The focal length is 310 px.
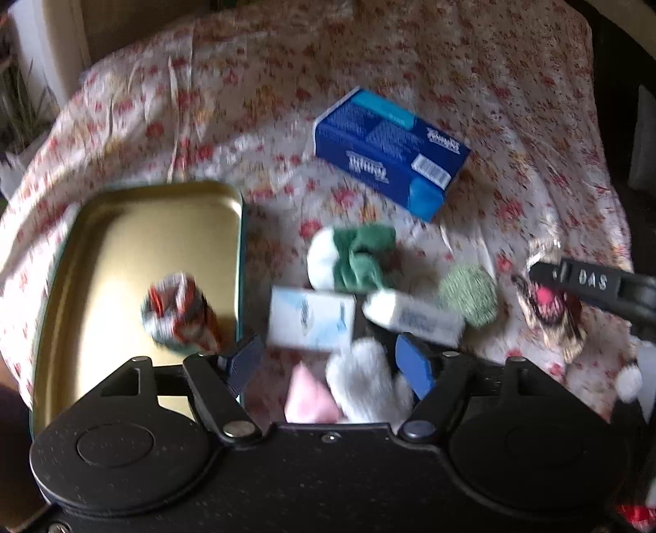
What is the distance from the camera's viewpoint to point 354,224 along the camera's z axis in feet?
1.052

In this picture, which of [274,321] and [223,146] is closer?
[274,321]

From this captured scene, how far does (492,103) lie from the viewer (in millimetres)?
465

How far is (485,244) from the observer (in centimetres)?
32.2

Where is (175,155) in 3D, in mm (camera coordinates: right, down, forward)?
(-192, -137, 323)

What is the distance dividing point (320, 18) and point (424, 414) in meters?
0.656

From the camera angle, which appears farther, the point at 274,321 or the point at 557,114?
the point at 557,114

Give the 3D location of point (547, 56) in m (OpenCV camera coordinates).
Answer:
(0.582, -0.566, 0.515)

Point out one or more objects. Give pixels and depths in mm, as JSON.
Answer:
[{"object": "fuzzy green ball", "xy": [470, 297], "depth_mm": 250}, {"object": "rolled striped cloth", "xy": [178, 314], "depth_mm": 190}, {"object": "pink cloth", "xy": [308, 396], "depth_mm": 213}, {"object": "green-and-white plush", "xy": [351, 256], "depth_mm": 247}, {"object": "white tissue packet", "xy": [310, 322], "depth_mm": 254}, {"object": "gold metal tray", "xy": [135, 263], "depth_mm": 266}]

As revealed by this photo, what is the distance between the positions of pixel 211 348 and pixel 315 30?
52.2cm

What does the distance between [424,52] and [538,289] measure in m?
0.550

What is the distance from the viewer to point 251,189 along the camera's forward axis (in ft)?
1.061

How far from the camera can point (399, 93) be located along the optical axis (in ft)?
1.421

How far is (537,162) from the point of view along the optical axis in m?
0.420

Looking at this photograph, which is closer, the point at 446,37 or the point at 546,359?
the point at 546,359

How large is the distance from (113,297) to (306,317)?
0.194m

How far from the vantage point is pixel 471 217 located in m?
0.334

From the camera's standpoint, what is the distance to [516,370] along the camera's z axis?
81mm
